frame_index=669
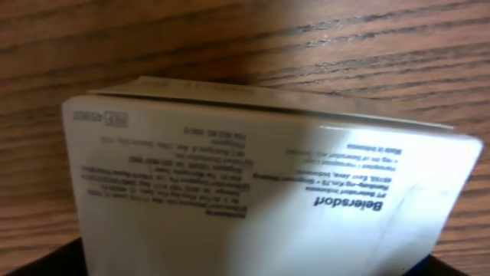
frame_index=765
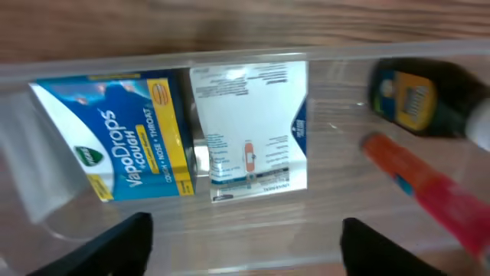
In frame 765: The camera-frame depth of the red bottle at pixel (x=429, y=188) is 0.174 meters.
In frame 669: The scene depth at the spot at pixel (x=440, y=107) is 0.080 meters.
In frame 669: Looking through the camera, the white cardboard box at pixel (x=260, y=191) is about 0.054 meters away.
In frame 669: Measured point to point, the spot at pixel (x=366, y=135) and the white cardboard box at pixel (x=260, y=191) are 0.025 meters apart.
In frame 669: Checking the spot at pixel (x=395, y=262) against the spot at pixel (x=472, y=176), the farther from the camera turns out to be the spot at pixel (x=472, y=176).
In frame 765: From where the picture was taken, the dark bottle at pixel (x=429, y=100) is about 0.155 meters away.
